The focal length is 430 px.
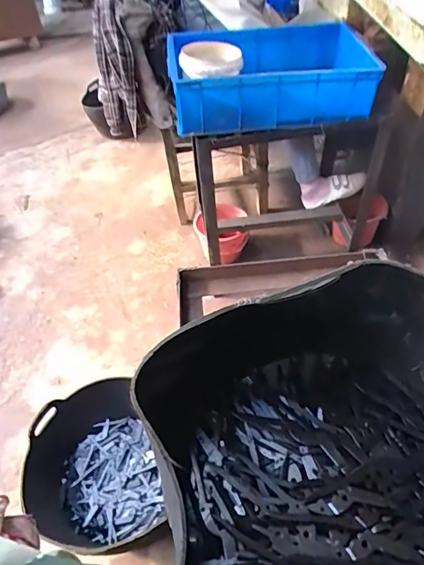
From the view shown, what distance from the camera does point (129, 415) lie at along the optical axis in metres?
1.228

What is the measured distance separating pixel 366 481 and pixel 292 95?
919 mm

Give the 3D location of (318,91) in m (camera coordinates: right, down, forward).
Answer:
(0.264, -0.473, 1.063)

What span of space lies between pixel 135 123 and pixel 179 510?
4.416 feet

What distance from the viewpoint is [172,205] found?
2173 millimetres

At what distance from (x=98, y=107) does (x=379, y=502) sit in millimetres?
2702

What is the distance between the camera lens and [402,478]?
0.467 metres

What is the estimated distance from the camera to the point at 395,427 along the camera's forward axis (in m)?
0.521

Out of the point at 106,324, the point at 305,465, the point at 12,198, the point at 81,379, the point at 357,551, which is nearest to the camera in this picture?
the point at 357,551

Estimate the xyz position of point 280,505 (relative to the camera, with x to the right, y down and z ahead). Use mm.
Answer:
(70, 230, 442)

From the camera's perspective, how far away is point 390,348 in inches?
21.72

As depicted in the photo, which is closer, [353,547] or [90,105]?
[353,547]

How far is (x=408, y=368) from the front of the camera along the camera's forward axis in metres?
0.546

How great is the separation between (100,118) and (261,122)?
188.8cm

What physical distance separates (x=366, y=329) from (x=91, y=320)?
1.295m

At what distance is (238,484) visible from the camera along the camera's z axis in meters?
0.467

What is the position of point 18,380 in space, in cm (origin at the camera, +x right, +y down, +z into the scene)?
(-67.8, 34.4, 150.2)

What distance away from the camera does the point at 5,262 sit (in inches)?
79.00

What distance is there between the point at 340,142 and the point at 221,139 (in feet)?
2.834

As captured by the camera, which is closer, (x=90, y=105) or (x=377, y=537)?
(x=377, y=537)

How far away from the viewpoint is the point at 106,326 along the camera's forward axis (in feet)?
5.333

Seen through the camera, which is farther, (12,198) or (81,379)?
(12,198)

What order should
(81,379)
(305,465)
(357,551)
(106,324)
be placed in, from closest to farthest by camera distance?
(357,551) → (305,465) → (81,379) → (106,324)
